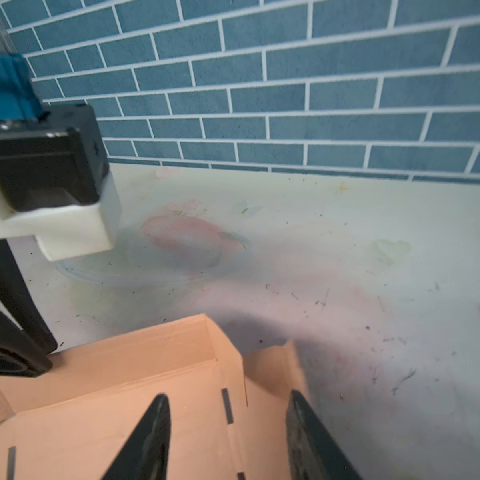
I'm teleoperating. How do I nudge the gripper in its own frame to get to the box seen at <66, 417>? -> 4.4 in left, then 3.9 in down, then 2.4 in forward
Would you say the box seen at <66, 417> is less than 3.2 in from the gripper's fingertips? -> no
